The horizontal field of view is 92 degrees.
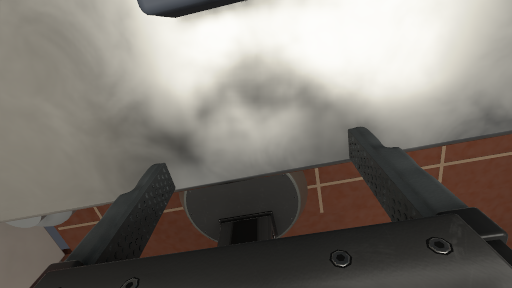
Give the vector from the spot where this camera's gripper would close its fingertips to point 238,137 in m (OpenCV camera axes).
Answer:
(-0.016, -0.016, 0.067)

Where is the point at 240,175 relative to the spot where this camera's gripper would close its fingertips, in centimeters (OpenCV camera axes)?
(-1.5, 2.0, 8.4)

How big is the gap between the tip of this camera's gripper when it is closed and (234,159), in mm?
79

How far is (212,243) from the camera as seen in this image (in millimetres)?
1453

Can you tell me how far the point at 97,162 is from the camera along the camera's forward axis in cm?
23.2

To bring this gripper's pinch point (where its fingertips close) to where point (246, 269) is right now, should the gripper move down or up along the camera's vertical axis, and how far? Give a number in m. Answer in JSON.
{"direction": "down", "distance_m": 0.019}

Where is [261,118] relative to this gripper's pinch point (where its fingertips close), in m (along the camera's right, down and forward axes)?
(0.005, -0.032, 0.059)

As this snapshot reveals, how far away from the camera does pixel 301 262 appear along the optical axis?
56 mm

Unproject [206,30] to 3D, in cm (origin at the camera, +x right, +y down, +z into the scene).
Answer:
(-3.7, -8.4, 18.3)

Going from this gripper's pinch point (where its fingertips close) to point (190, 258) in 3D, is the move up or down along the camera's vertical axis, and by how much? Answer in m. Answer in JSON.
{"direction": "down", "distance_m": 0.020}

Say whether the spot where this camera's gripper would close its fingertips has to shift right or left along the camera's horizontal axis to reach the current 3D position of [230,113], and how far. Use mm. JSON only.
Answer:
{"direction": "left", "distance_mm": 22}

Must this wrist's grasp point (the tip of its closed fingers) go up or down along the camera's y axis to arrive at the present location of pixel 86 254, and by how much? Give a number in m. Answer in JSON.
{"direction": "down", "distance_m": 0.031}

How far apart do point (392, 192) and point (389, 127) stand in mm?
139

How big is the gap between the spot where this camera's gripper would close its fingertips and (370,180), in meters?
0.065

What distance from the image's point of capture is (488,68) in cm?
19.2

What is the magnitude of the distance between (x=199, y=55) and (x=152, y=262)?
0.160 meters

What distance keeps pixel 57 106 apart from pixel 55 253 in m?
1.722

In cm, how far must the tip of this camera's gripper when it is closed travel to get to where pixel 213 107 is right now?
7.7

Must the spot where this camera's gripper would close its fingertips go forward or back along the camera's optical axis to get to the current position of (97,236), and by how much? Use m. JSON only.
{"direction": "back", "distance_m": 0.053}

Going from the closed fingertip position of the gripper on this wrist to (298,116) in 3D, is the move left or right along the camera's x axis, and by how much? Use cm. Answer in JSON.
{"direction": "right", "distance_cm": 3.6}
